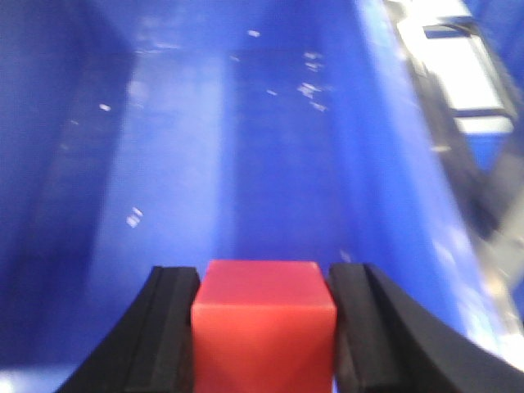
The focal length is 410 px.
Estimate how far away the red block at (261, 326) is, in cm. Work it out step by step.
Physical span ≈ 3.3 cm
Endpoints: (191, 326), (336, 326)
Span in the image = 336 - 191 = 145 px
Depth = focal length × physical span / span in the image = 410 × 3.3 / 145 = 9.3 cm
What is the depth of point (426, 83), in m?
0.524
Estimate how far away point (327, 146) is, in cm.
44.8
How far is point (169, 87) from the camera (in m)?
0.497
